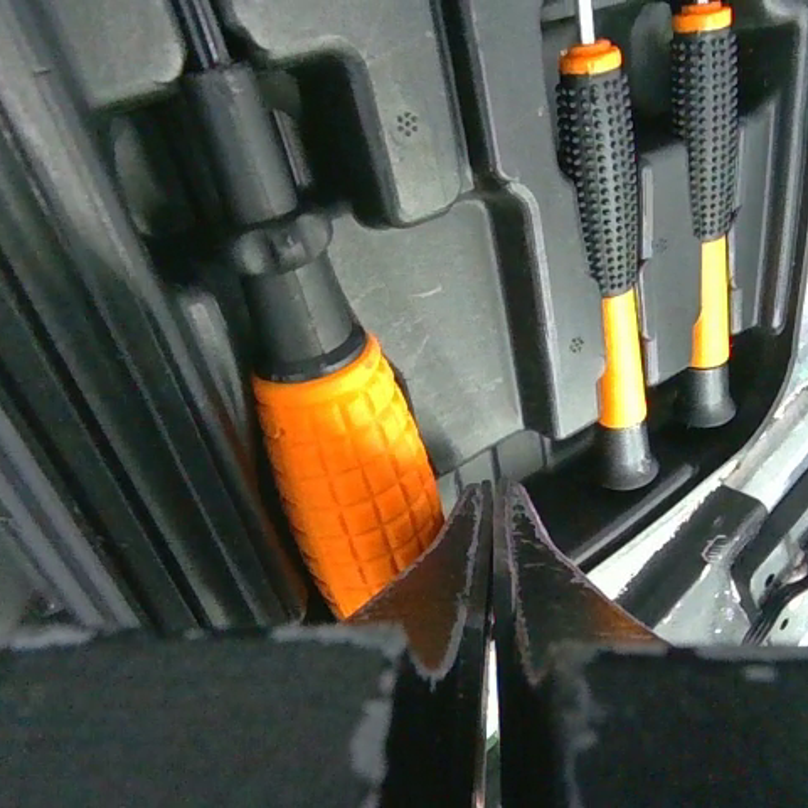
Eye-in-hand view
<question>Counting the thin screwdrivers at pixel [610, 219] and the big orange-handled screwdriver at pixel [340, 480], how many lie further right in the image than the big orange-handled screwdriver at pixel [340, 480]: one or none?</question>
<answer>one</answer>
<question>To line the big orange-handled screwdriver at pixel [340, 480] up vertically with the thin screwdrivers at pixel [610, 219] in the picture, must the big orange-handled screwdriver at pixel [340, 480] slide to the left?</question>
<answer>no</answer>
